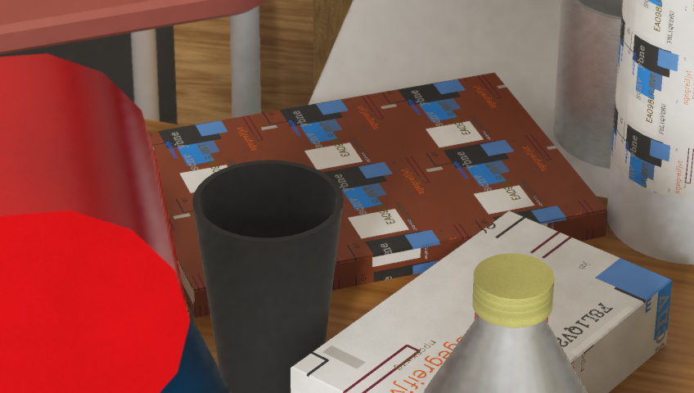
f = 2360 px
(1) Which of the spot at x=147, y=382 and the cup at x=271, y=274 is the camera farther from?
Solution: cup at x=271, y=274
(2) farther from camera: the spot at x=177, y=2 or the spot at x=287, y=205?
Solution: spot at x=177, y=2
(3) I'm wondering how far the book at x=390, y=174 is from the cup at x=271, y=274. (in centimeters) Leave out the unit.
Solution: 21.1
(4) Could you estimate how far the book at x=390, y=174 is from the camera? (in centimeters) Leave out the unit.
Solution: 128.1
(5) I'd like the distance from the camera to the spot at x=240, y=374. (in centimeters) Leave out the unit.
Solution: 112.8
(6) Estimate, in the real 3D scene, the distance from the spot at x=343, y=185 to the spot at x=240, y=374. (in centimeters) Leave out the unit.
Solution: 17.7
